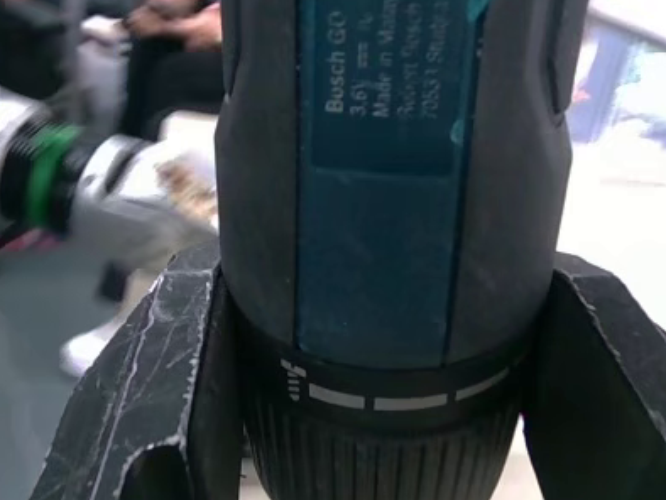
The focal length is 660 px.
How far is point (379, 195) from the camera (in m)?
0.062
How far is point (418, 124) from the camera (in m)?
0.060
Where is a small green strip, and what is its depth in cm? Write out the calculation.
Location: (53, 141)
Edges: (27, 219), (59, 127)
Size in pixels = √((59 − 27)² + (219 − 127)²) = 97 px
Actual size ≈ 4.7 cm
Distance from the camera = focal length × actual size / size in pixels = 660 × 4.7 / 97 = 32.0 cm
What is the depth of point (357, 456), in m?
0.076
